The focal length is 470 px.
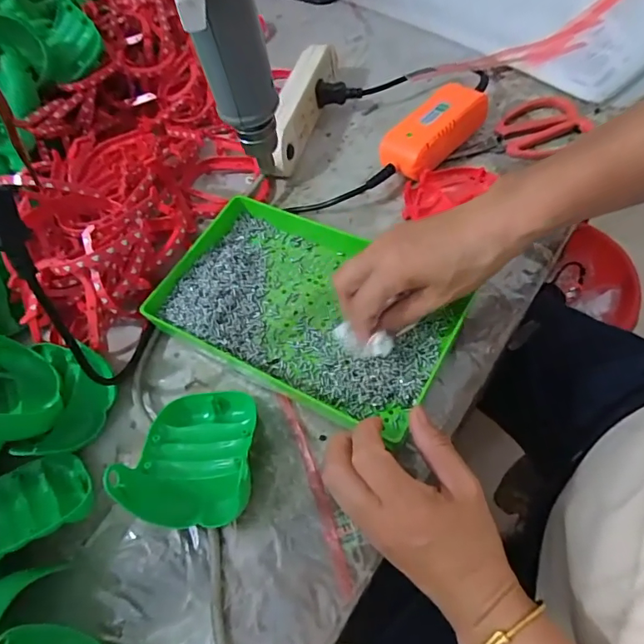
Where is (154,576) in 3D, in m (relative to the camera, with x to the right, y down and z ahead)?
(-0.115, 0.174, 0.325)

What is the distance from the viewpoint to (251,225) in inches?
18.04

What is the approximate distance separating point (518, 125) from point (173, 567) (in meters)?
0.510

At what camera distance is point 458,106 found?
0.471 m

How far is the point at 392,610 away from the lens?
0.426 metres

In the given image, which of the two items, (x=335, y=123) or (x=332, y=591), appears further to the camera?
(x=335, y=123)

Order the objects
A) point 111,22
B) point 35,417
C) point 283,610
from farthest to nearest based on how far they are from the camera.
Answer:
point 111,22 > point 35,417 > point 283,610

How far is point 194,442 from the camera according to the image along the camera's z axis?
0.348 m

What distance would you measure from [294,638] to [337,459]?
11.8cm

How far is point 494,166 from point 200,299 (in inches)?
12.41

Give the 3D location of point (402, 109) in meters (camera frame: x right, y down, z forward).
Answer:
(0.092, -0.245, 0.545)

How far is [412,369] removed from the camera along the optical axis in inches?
14.16

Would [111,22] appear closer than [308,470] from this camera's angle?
No

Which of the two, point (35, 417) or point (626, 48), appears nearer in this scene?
point (35, 417)

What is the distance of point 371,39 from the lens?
0.626 meters

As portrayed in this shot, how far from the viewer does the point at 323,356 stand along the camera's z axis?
0.378m

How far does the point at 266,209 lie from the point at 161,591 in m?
0.318

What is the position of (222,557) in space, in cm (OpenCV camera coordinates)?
(-6.8, 16.2, 32.6)

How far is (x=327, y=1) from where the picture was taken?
70.4 cm

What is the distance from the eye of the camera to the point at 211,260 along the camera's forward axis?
0.432m

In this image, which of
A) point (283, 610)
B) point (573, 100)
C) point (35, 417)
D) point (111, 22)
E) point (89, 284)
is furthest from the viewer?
point (111, 22)

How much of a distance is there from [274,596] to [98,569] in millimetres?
128

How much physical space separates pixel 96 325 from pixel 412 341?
0.848 feet
